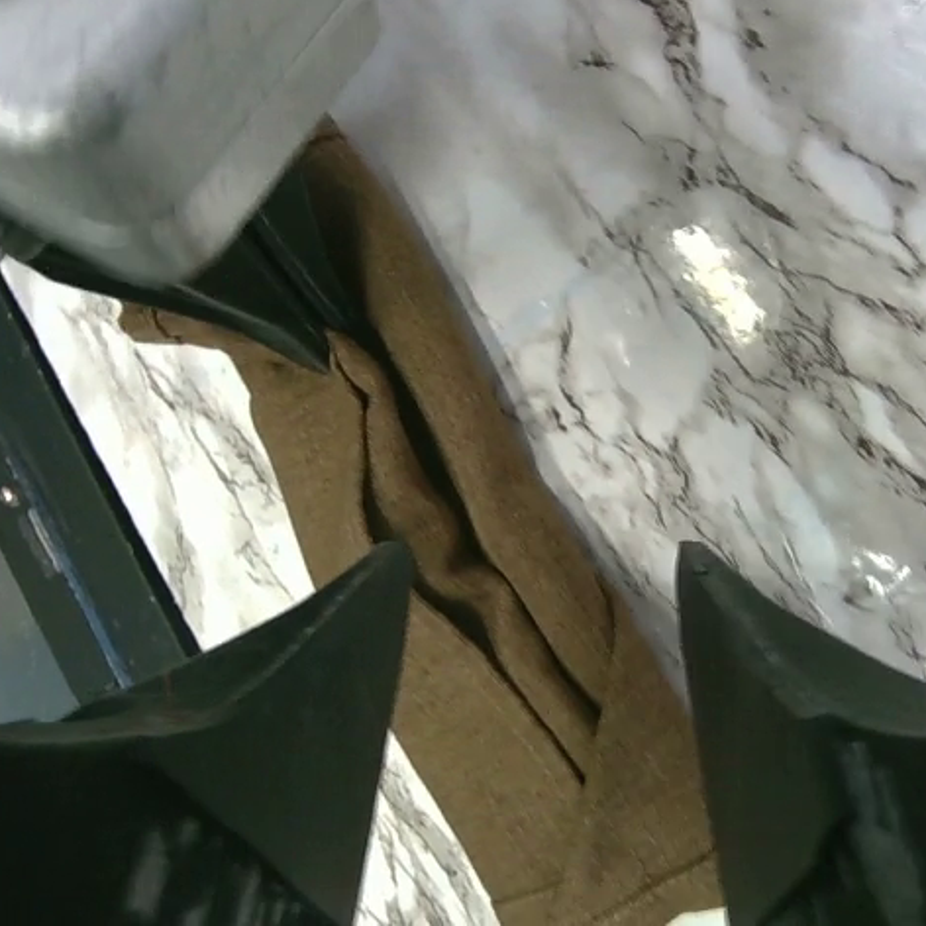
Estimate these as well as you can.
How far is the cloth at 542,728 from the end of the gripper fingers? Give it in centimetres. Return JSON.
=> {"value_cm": 7.3}
